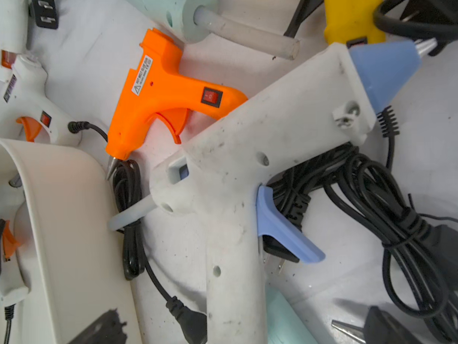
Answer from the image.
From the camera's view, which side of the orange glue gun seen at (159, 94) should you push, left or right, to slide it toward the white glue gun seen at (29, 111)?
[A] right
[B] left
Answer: [A] right
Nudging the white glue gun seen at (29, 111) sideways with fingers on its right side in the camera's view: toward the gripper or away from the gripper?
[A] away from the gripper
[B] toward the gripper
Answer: [A] away from the gripper
